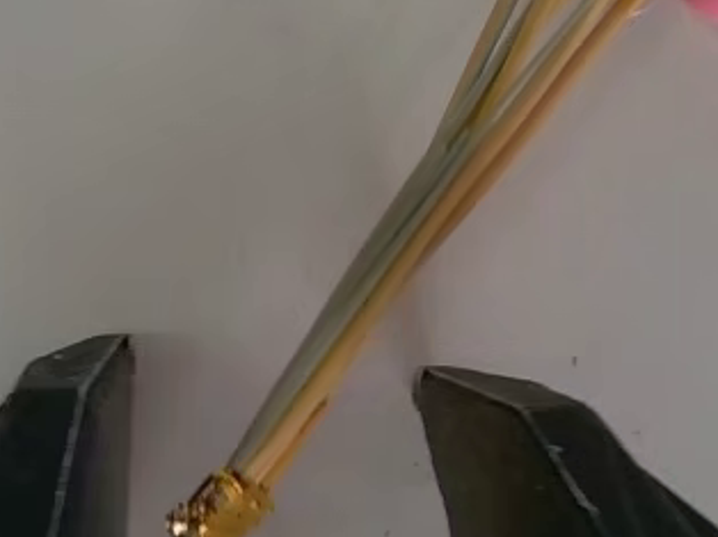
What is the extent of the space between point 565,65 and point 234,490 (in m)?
0.07

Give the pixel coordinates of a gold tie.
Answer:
(216, 503)

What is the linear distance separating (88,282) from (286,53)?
0.04 m

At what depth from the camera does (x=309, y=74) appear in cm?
11.5

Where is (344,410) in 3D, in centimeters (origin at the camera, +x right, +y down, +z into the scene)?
(-0.2, 1.7, 10.6)

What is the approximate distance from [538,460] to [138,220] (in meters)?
0.06

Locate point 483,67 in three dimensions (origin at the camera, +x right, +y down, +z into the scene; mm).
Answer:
(15, -25, 117)

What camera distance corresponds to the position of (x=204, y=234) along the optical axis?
4.25 inches

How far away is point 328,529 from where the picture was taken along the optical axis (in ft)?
0.33

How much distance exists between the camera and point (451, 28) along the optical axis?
11.9 centimetres

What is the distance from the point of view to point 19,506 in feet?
0.21

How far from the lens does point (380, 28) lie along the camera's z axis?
11.7cm

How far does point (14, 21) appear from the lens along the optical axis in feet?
0.36

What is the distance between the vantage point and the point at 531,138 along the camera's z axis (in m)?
0.12

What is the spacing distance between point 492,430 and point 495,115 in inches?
1.74
